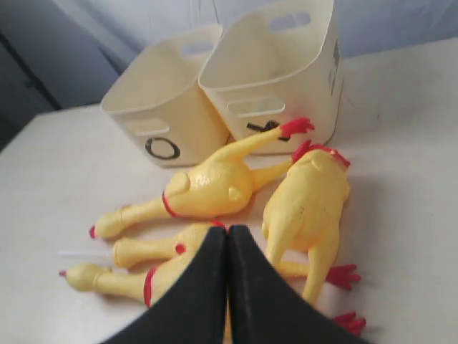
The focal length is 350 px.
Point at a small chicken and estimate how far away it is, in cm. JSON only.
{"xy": [217, 188], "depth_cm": 43.7}
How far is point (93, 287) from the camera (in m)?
0.444
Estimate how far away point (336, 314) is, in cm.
34.8
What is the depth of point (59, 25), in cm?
118.6
